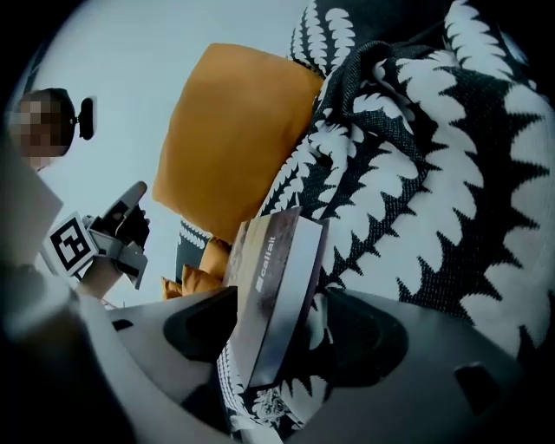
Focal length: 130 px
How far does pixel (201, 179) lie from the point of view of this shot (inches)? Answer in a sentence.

The distance from the camera to pixel (201, 179) is 10.3 inches.

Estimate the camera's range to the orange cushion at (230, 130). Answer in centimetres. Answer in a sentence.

Measured from the camera, the orange cushion at (230, 130) is 22.3 centimetres away.

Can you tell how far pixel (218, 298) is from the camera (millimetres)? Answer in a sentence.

From the lens, pixel (218, 298) is about 65 millimetres away.

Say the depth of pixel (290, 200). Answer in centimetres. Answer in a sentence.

Pixel (290, 200) lies at roughly 19.9 centimetres from the camera.

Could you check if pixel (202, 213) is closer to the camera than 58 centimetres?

yes

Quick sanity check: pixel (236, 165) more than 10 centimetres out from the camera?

yes

